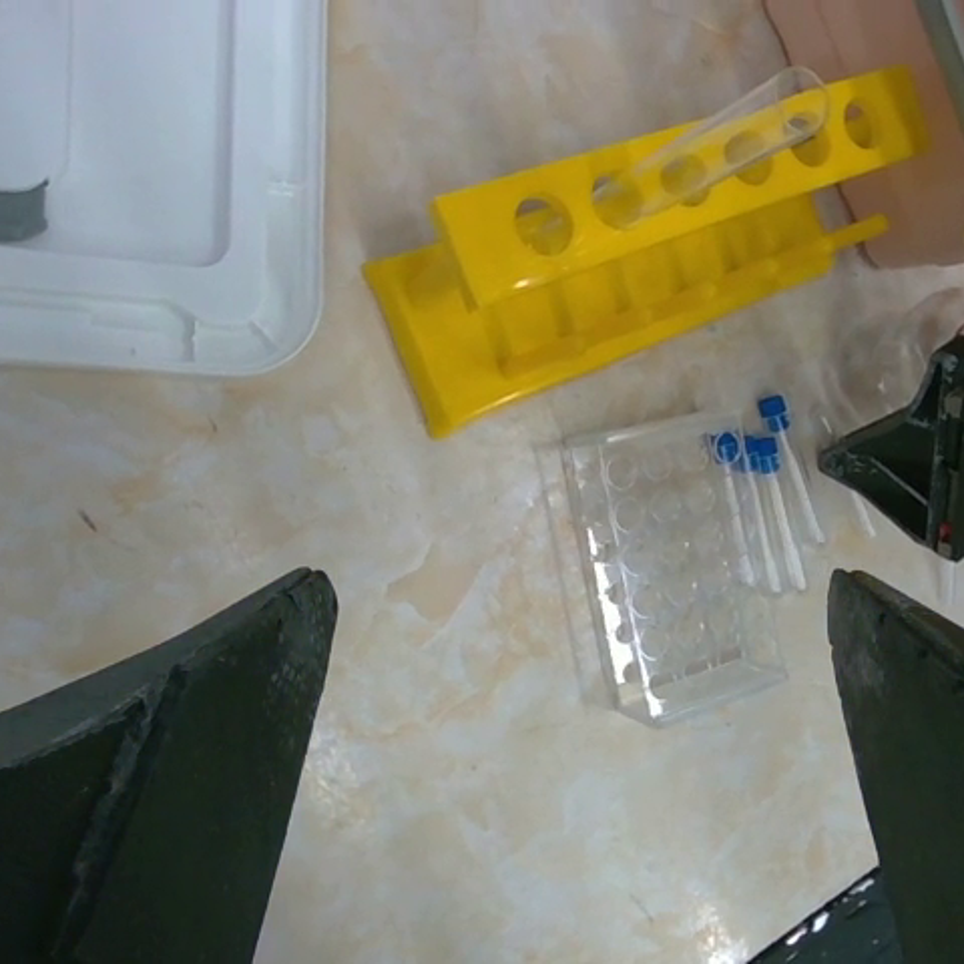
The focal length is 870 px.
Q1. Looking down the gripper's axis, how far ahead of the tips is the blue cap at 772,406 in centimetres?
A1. ~23.4 centimetres

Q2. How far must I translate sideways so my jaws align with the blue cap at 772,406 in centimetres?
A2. right: 9.9 centimetres

